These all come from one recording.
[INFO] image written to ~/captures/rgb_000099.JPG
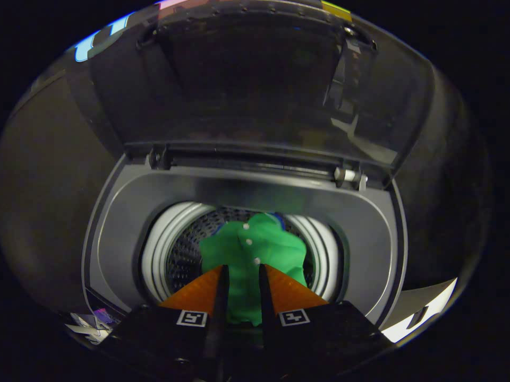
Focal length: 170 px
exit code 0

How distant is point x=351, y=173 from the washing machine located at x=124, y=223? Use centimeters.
approximately 30.7 cm
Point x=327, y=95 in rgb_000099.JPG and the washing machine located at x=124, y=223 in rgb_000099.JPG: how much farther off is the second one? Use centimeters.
approximately 6.1 cm
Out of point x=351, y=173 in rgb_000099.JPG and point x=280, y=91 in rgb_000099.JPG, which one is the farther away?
point x=351, y=173 in rgb_000099.JPG
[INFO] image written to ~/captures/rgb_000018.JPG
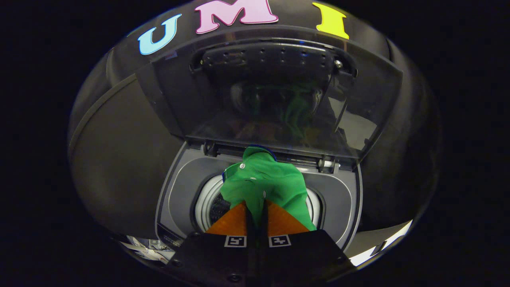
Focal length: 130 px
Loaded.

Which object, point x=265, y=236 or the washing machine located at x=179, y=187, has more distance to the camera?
the washing machine located at x=179, y=187
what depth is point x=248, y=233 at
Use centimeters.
approximately 7.8 cm
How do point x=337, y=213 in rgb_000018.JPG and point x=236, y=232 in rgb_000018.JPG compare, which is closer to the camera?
point x=236, y=232 in rgb_000018.JPG
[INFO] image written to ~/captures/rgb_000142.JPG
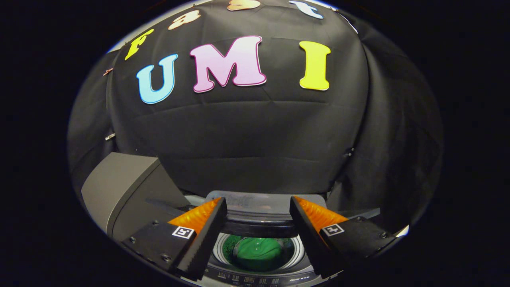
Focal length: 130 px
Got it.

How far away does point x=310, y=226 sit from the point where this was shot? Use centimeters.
approximately 7.5 cm
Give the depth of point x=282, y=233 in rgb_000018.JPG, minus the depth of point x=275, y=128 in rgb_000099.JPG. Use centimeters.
-9.3 cm
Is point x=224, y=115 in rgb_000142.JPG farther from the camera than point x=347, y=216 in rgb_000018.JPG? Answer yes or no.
yes
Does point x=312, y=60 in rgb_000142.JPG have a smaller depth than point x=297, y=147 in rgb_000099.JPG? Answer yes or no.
no
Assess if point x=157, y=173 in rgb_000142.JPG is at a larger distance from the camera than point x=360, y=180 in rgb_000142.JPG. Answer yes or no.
no
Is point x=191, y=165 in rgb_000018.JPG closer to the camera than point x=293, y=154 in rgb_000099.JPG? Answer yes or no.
no
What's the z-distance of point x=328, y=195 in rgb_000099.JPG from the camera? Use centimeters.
approximately 18.9 cm
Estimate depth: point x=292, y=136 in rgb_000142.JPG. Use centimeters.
approximately 67.5 cm
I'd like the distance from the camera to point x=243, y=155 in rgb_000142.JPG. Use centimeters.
approximately 73.8 cm
